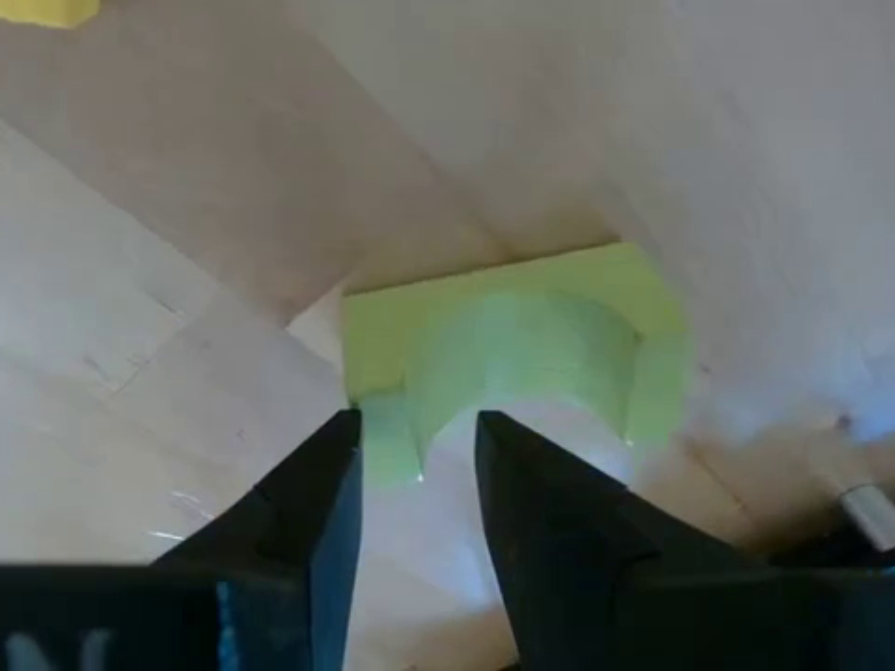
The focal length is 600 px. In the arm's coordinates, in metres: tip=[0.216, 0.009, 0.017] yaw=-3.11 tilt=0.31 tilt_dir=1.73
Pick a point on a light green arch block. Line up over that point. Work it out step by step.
Light green arch block: at (517, 364)
Where the gripper would land: (423, 425)
Error right in the image: about 0.023 m
Error up in the image: about -0.003 m
Image right, in the arm's axes = (cos(yaw), sin(yaw)) = (cos(-3.11), sin(-3.11)) = (-1.000, -0.032)
Image up, in the arm's axes = (-sin(yaw), cos(yaw)) = (0.032, -1.000)
Move = error right * image right + error up * image up = 0.023 * (-1.000, -0.032) + (-0.003) * (0.032, -1.000) = (-0.023, 0.002) m
Target = tip + move = (0.216, 0.009) + (-0.023, 0.002) = (0.193, 0.011) m
Length of the move = sqrt((-0.023)^2 + 0.002^2) = 0.023 m
Lined up to begin with (within 0.02 m)? 0.023 >= 0.02, so no
